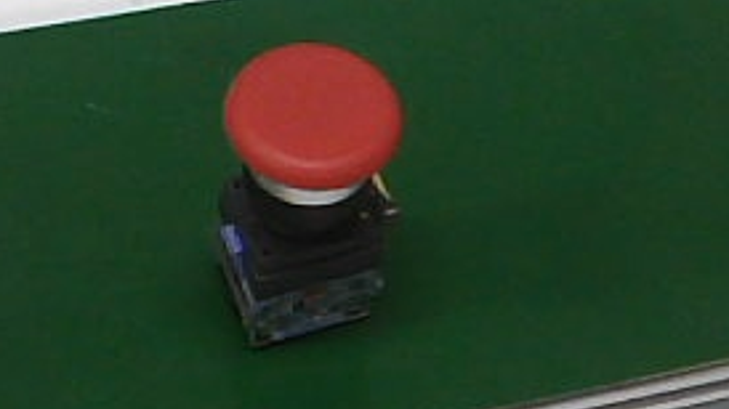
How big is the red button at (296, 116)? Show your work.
True size ≈ 3.6 cm
Edge pixels: (224, 116), (403, 116)
Size in the image = 403 − 224 = 179 px
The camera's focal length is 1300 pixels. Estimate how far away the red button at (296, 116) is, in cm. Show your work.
Distance from the camera = focal length × true size / size in the image = 1300 × 3.6 / 179 = 26.1 cm
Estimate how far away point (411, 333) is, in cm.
33.2
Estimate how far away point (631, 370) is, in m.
0.33
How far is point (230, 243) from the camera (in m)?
0.30
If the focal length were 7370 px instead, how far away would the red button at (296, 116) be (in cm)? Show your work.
Distance from the camera = focal length × true size / size in the image = 7370 × 3.6 / 179 = 148.2 cm
